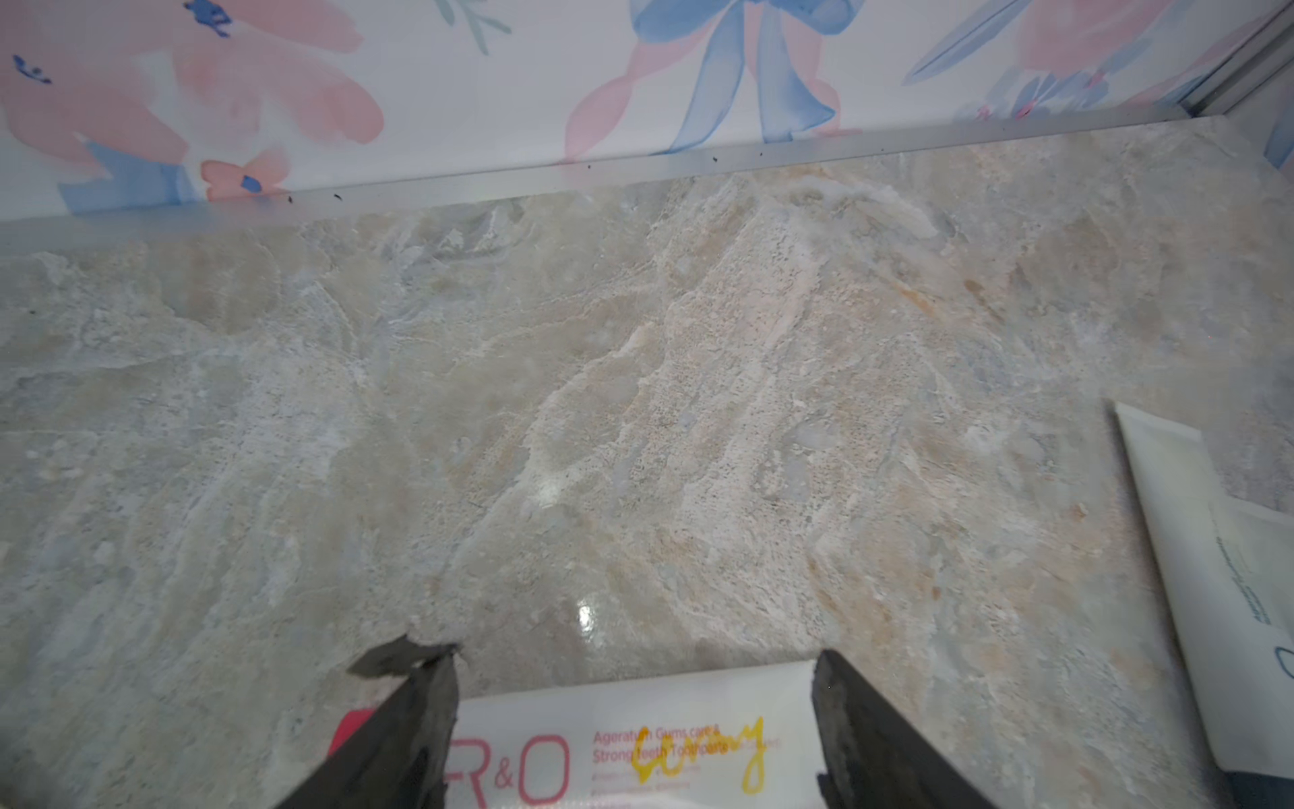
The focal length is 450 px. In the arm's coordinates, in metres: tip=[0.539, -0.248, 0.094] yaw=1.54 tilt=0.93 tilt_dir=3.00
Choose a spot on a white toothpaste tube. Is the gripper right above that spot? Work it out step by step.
White toothpaste tube: pixel (629, 745)
Going straight down, the gripper lands at: (611, 652)
Error right in the image: about 0.007 m
Error up in the image: about -0.025 m
Image right, in the arm's axes = (cos(yaw), sin(yaw)) = (cos(1.54), sin(1.54)) = (0.031, 1.000)
Image up, in the arm's axes = (-sin(yaw), cos(yaw)) = (-1.000, 0.031)
Move = error right * image right + error up * image up = 0.007 * (0.031, 1.000) + (-0.025) * (-1.000, 0.031) = (0.025, 0.006) m
Goal = tip + move = (0.539, -0.248) + (0.025, 0.006) = (0.564, -0.242) m
Distance to move = sqrt(0.025^2 + 0.006^2) = 0.026 m
Lined up (within 0.02 m)? 0.026 >= 0.02, so no
